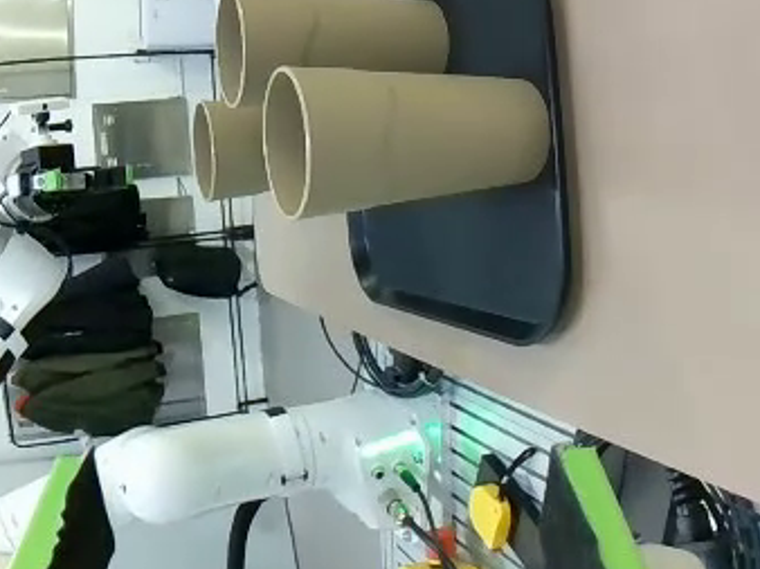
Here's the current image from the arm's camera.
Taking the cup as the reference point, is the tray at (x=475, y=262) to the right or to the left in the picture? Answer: Right.
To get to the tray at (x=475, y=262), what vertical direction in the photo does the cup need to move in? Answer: Down.
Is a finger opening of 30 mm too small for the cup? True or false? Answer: True.
